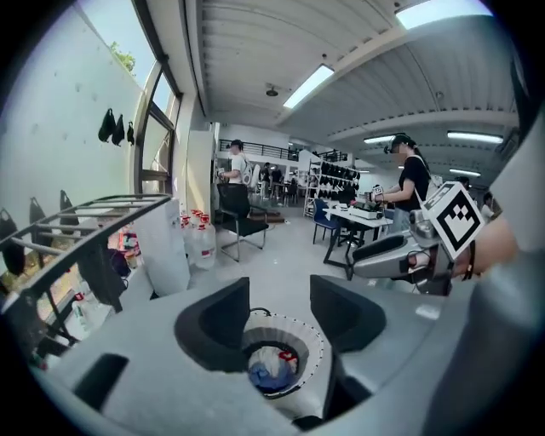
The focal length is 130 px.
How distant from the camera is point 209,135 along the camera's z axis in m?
1.874

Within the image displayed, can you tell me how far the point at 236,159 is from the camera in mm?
2079

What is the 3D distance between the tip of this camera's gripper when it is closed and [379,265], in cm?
13.8

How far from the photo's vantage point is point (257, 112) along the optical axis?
2943 mm

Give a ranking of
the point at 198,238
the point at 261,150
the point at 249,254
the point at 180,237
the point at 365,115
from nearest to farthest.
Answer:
the point at 180,237
the point at 198,238
the point at 249,254
the point at 365,115
the point at 261,150

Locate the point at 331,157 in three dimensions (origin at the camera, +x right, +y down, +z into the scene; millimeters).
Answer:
(2209, -2335, 4802)

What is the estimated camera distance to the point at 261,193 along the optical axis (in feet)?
15.321

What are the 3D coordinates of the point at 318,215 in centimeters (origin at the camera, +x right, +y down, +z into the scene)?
(72.9, 1.5, 226.3)

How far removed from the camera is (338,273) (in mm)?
1477

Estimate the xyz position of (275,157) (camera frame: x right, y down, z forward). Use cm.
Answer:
(-7.7, -219.1, 470.6)

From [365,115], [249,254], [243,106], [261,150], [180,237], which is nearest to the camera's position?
[180,237]

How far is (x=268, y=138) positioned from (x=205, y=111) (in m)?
2.573

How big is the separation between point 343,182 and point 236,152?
368.3 cm

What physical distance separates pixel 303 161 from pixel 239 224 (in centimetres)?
370.0

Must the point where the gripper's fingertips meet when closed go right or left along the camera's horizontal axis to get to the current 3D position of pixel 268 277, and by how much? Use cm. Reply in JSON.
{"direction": "left", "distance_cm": 10.6}

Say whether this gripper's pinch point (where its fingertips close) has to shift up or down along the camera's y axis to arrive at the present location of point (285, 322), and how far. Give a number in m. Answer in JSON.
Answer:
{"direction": "down", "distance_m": 0.485}

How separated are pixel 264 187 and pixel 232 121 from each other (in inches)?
93.96

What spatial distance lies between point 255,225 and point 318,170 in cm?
314.5

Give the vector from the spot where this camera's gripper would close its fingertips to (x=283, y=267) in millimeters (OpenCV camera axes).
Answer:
(63, 612, 1445)

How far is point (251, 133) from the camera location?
4.349 meters

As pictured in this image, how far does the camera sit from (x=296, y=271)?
4.928 ft

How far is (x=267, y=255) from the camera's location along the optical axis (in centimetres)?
181.4

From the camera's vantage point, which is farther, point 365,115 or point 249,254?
point 365,115

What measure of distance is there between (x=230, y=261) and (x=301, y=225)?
2270 mm

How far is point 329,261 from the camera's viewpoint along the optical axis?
1.676 m

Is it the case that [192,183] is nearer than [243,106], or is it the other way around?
[192,183]

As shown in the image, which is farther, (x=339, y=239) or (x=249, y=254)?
(x=339, y=239)
